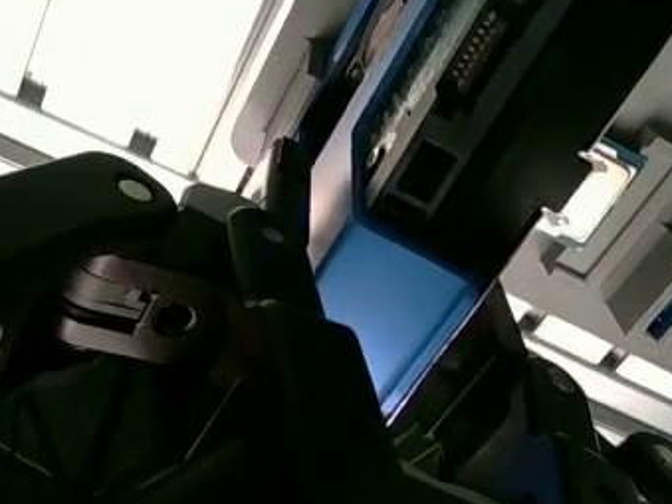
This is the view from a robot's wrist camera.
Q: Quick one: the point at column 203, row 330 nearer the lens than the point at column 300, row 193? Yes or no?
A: Yes
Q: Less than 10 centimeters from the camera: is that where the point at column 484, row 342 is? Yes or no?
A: No
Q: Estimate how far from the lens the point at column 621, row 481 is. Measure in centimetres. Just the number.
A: 9.9
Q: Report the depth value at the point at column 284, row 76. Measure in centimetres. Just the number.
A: 25.4
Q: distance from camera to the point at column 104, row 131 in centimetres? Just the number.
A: 26.8
